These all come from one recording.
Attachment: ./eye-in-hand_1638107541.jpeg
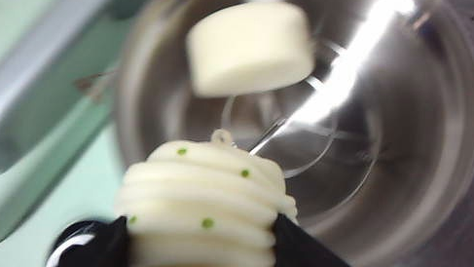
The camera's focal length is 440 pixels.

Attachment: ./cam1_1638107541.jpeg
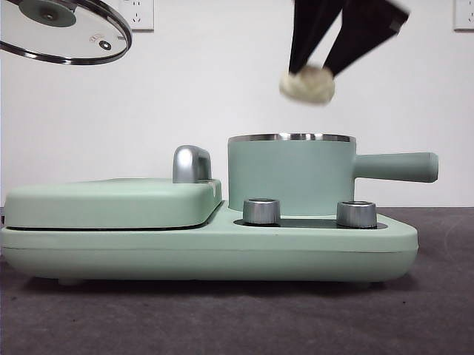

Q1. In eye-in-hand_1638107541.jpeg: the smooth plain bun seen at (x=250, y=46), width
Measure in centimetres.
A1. Approximately 4.5 cm

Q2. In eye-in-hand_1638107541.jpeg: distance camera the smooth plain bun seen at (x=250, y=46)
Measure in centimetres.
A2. Approximately 20.9 cm

